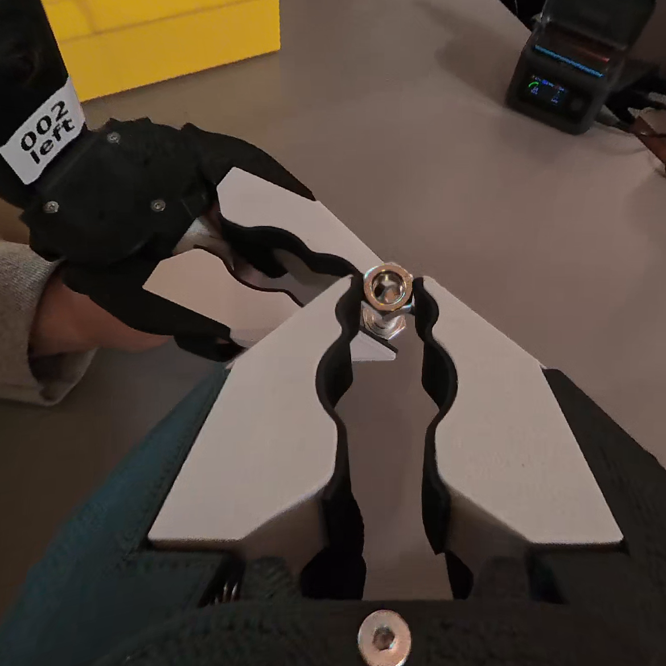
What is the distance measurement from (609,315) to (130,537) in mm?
321

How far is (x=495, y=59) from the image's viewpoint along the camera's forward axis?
1.314 ft

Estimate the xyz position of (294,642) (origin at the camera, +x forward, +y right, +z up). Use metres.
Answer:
(0.052, -0.004, -0.034)

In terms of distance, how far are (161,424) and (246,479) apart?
2.2 centimetres

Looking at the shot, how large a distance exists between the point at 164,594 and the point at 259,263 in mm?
184

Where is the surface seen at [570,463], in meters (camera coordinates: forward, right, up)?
(0.071, 0.039, -0.021)

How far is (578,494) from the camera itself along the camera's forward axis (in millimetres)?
66

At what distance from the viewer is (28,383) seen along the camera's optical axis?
25.8cm

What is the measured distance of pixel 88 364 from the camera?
296 millimetres

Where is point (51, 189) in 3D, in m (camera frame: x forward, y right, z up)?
(0.204, -0.114, 0.060)

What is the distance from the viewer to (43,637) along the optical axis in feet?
0.196

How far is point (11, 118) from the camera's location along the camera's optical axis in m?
0.167

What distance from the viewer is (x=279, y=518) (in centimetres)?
6.9

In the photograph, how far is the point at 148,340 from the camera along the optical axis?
0.799 feet

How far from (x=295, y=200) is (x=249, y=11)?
25.5cm

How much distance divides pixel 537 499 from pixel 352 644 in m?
0.034

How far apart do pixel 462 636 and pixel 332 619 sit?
0.015m

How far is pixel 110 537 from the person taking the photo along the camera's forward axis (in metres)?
0.070
